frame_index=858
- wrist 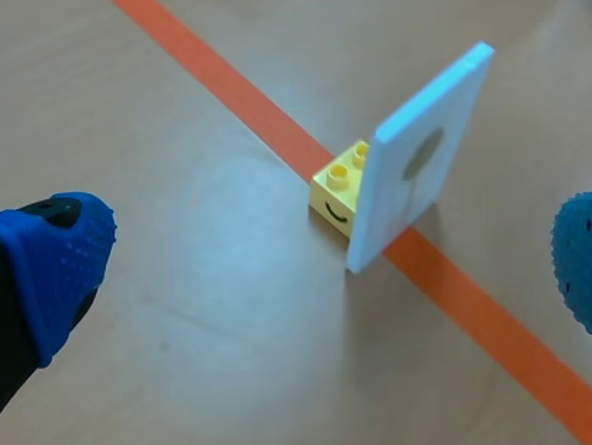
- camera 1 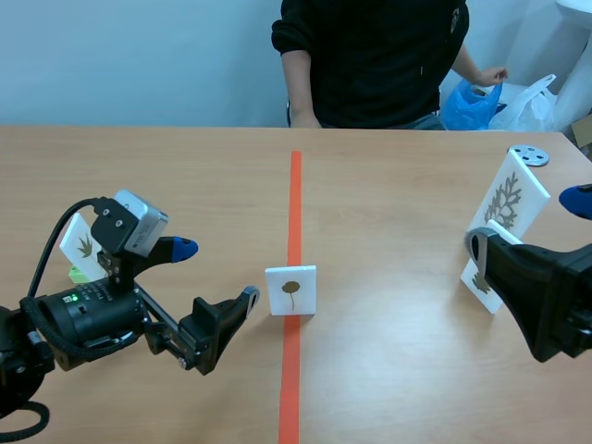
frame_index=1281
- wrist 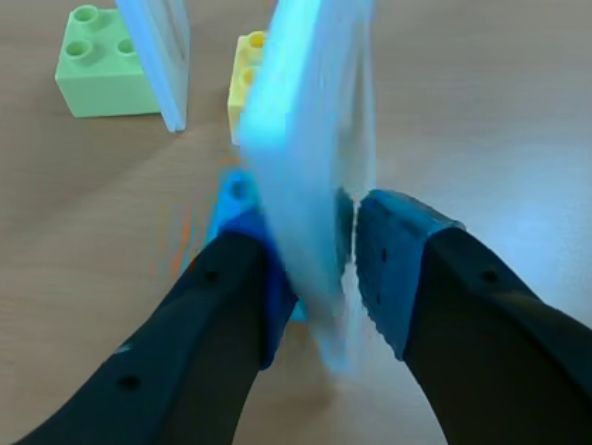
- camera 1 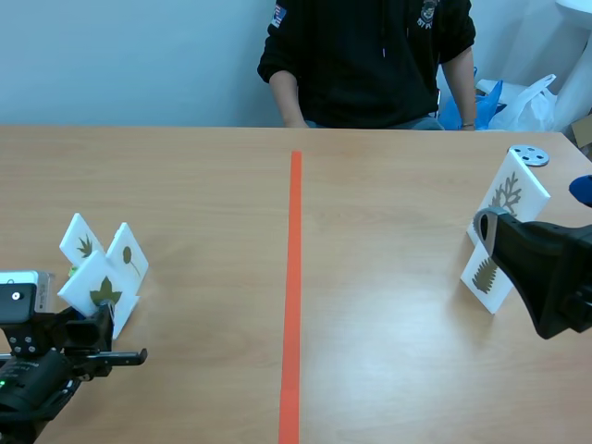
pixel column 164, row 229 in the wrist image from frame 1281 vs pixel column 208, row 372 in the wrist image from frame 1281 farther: pixel column 164, row 229 in the wrist image from frame 1281
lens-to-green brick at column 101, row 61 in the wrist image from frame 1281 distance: 16.8 centimetres
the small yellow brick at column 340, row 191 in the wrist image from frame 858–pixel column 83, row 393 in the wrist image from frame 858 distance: 12.0 centimetres
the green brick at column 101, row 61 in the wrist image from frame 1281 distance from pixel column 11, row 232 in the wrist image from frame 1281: 5.8 centimetres
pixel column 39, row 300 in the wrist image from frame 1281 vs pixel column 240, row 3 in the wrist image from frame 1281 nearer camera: pixel column 39, row 300 in the wrist image from frame 1281
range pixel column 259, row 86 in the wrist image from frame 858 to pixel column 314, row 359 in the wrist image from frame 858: 13.9 centimetres
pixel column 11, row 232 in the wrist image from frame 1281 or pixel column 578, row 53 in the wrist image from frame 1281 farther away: pixel column 578, row 53 in the wrist image from frame 1281
